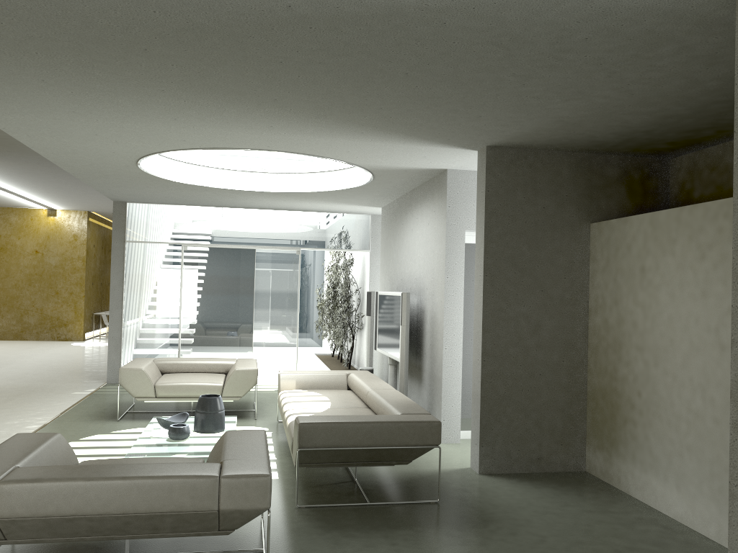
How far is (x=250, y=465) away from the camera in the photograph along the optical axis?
3227mm

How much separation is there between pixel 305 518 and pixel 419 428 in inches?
38.4

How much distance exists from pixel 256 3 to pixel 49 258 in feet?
49.9

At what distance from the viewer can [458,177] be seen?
20.8ft

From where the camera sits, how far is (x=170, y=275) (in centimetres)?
962

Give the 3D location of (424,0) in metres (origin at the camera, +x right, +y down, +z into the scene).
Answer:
(0.23, -1.16, 2.68)

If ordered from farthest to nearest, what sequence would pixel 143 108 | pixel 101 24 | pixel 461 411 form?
1. pixel 461 411
2. pixel 143 108
3. pixel 101 24

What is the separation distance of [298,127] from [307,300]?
11463 millimetres

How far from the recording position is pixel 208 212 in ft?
32.0

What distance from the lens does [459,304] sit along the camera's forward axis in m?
6.31

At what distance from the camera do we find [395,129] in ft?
15.8

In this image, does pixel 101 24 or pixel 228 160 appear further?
pixel 228 160

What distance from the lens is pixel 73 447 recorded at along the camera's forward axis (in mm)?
5724

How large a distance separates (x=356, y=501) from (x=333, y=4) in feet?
10.6

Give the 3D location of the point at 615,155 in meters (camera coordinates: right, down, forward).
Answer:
(2.12, -1.04, 5.50)

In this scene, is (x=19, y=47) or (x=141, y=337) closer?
(x=19, y=47)

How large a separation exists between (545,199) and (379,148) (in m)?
1.47

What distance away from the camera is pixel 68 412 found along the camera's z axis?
23.7 feet

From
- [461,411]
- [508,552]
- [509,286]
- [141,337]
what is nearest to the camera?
[508,552]

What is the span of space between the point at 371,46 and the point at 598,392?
348 centimetres

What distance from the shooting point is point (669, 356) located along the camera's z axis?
4372 millimetres

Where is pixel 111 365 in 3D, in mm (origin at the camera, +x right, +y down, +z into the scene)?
(-3809, 1316, 9449)

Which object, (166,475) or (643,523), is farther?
(643,523)
